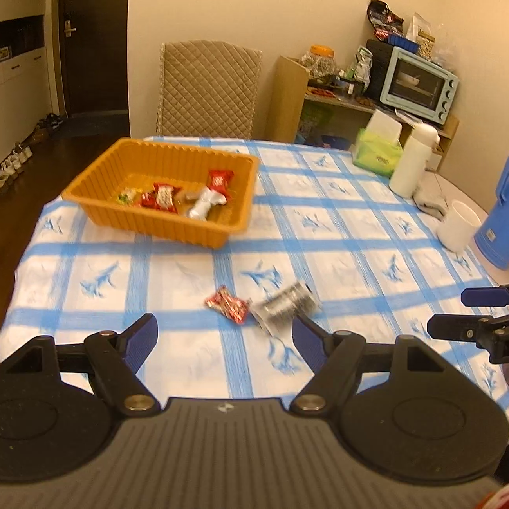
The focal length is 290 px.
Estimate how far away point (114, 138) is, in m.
2.331
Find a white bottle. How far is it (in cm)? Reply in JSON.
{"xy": [412, 165], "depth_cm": 55.1}
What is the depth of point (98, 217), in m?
0.414
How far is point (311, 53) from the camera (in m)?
1.081
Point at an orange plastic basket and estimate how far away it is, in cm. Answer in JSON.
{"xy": [131, 163], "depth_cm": 53.2}
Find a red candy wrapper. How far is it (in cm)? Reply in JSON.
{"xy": [222, 301], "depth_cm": 34.6}
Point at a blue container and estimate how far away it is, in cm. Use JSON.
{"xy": [394, 39], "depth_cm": 88.3}
